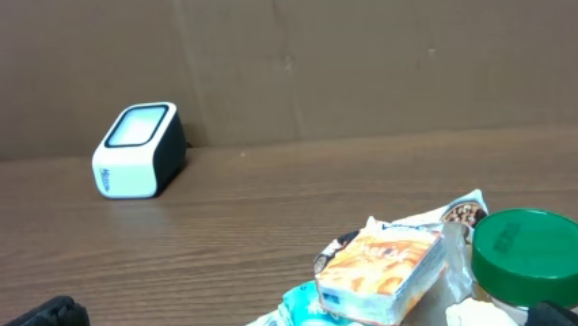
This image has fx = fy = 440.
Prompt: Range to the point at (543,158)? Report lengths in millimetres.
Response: Approximately 479 millimeters.

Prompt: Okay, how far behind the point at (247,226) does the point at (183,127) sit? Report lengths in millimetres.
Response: My estimate is 226 millimeters.

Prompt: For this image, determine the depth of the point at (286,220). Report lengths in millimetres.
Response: The depth is 465 millimeters.

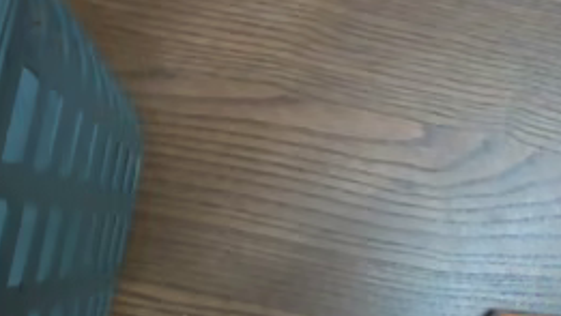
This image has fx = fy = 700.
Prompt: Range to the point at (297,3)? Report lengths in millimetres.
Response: Approximately 422 millimeters.

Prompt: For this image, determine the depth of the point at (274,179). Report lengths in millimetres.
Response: The depth is 409 millimeters.

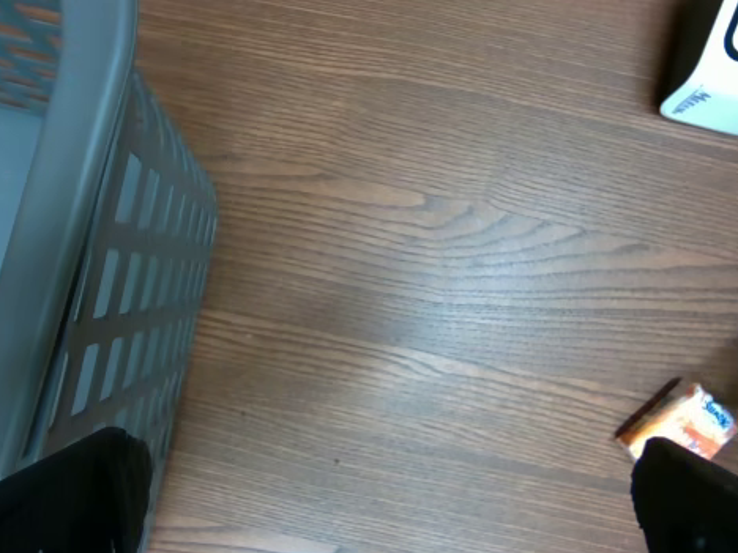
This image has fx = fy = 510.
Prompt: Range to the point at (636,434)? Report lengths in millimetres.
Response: Approximately 396 millimeters.

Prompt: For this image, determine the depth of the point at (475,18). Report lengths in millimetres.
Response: The depth is 411 millimeters.

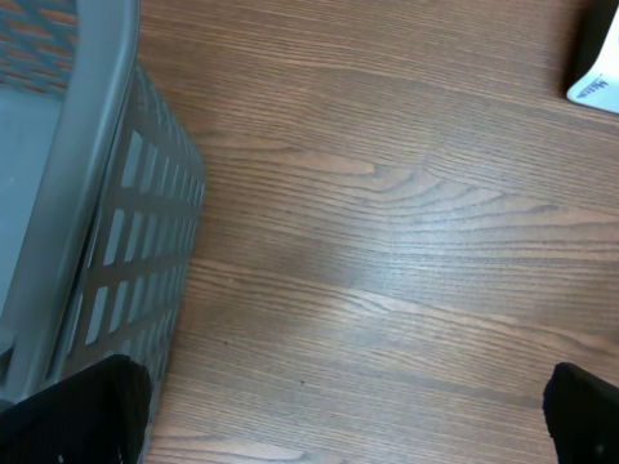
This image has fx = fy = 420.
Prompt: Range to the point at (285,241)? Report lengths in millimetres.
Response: Approximately 406 millimeters.

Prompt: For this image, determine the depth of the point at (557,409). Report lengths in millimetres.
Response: The depth is 87 millimeters.

